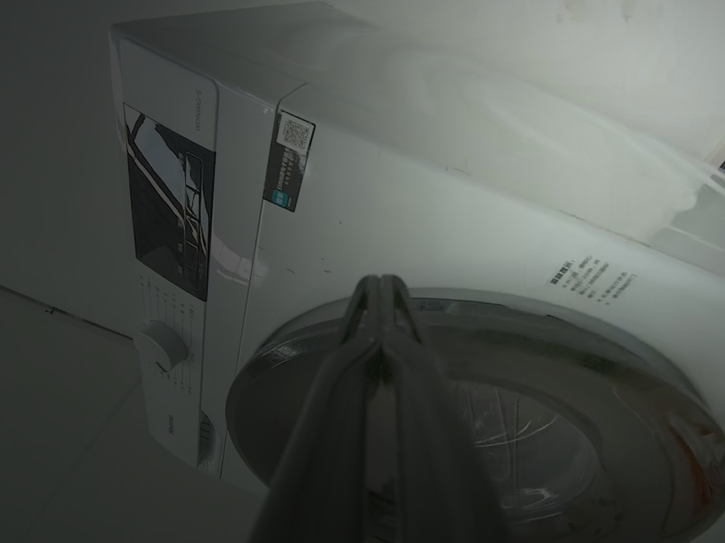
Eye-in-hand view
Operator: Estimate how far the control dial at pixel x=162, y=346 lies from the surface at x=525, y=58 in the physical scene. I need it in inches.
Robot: Roughly 29.1 in
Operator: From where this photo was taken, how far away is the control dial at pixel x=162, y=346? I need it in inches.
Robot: Roughly 15.8 in
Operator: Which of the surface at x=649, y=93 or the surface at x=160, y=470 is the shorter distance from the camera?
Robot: The surface at x=649, y=93
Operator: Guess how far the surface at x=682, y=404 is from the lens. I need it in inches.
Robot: Roughly 9.6 in
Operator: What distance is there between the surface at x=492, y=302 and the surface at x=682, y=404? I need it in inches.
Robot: Roughly 5.6 in
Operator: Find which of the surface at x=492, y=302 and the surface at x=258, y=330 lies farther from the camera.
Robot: The surface at x=258, y=330
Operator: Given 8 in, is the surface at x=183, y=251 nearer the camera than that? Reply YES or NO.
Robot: NO
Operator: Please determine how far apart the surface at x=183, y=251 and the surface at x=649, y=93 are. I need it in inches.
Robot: Roughly 32.1 in
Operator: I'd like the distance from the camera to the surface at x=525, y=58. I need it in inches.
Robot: Roughly 26.6 in
